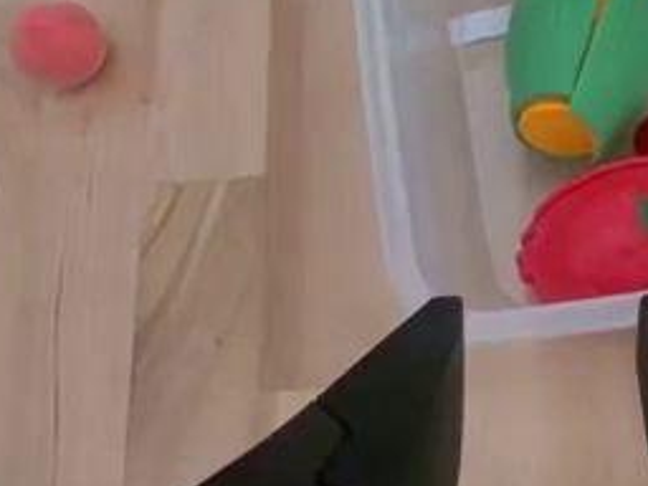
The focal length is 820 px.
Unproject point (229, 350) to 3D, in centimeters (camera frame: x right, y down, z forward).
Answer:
(-3.0, 3.6, 29.5)

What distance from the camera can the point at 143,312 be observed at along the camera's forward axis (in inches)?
12.11

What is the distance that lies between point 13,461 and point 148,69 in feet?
0.486

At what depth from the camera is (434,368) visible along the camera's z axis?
82mm

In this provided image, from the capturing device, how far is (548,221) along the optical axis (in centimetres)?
24.0

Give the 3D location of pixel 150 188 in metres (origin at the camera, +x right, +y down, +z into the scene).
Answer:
(-0.062, -0.021, 0.321)

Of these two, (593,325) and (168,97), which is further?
(168,97)

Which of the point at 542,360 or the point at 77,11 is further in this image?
the point at 77,11

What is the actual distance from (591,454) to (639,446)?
15 mm

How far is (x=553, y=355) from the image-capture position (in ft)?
0.870

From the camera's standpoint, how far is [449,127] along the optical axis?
0.929 ft

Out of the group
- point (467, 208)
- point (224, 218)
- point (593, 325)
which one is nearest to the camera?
point (593, 325)

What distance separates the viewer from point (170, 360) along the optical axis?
0.300m

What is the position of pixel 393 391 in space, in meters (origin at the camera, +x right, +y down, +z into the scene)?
(0.007, 0.014, 0.077)

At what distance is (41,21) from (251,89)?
3.13 inches

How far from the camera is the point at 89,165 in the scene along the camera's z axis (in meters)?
0.330

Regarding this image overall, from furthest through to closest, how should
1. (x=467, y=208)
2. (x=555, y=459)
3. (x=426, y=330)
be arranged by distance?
(x=467, y=208), (x=555, y=459), (x=426, y=330)

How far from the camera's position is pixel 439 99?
0.280m

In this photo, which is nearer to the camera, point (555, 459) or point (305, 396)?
point (555, 459)

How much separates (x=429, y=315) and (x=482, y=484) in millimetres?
179

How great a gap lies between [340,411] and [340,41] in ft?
0.858

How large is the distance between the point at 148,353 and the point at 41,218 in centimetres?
6.9

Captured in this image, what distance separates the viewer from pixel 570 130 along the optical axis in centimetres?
24.3
